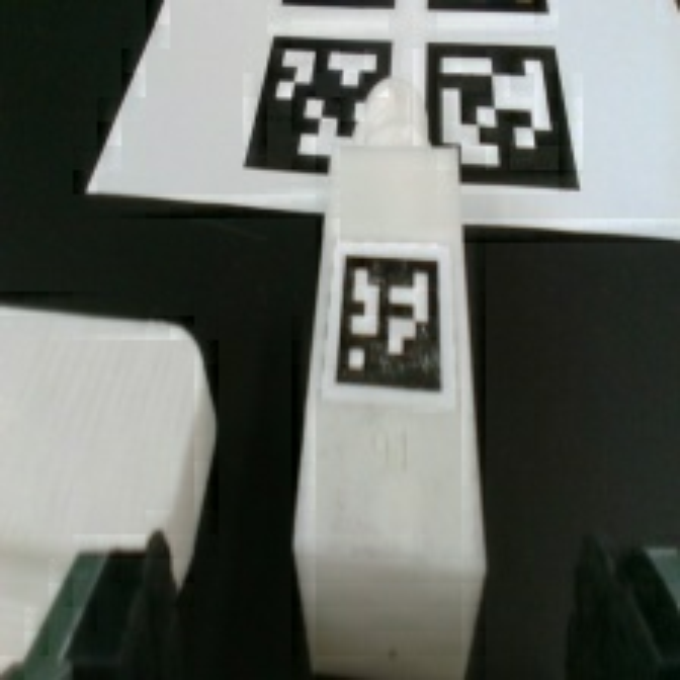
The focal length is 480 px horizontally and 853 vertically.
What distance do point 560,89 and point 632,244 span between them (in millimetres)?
47

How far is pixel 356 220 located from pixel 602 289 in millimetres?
75

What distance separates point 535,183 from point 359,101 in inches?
2.48

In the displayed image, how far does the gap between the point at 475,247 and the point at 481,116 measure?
38 mm

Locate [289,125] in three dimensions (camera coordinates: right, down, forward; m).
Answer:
(-0.020, -0.042, 0.171)

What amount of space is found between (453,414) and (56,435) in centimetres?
7.7

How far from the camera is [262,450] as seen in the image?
0.119 meters

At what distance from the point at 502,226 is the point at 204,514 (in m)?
0.097

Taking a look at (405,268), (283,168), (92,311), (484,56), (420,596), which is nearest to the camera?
(420,596)

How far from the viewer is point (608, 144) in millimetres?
160

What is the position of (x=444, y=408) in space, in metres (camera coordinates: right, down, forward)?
(0.018, 0.008, 0.087)

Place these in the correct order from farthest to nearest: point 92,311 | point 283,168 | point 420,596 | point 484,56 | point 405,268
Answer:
point 484,56 > point 283,168 > point 92,311 > point 405,268 > point 420,596

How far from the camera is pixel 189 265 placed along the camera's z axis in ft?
0.479

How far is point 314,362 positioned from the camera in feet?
0.303

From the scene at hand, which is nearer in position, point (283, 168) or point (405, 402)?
point (405, 402)

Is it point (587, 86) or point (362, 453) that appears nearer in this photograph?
point (362, 453)

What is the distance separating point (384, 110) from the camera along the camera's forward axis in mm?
129

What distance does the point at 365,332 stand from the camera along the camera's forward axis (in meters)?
0.094

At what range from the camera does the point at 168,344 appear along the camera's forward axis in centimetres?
10.4

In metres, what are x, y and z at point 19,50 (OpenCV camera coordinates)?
(-0.136, -0.067, 0.201)

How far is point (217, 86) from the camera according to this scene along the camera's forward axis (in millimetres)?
183

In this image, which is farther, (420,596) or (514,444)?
(514,444)

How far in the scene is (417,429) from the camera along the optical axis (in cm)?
8.5
